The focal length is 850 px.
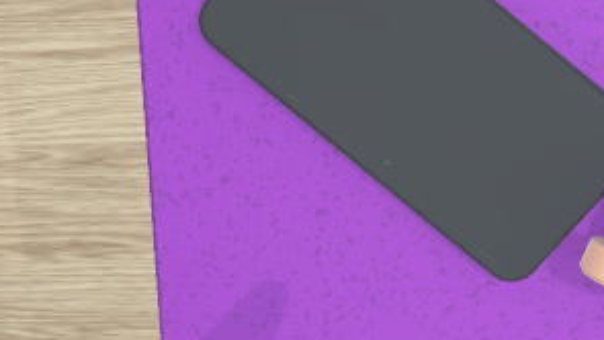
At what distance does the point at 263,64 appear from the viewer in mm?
289

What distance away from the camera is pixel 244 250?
307 millimetres

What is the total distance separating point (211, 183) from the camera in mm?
306

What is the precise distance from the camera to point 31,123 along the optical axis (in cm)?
106.6

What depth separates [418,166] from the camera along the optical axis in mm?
286

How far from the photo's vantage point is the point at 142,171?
1051mm

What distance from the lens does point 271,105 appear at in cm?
29.9

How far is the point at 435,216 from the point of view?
287mm

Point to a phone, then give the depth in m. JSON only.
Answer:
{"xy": [418, 74], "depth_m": 0.282}
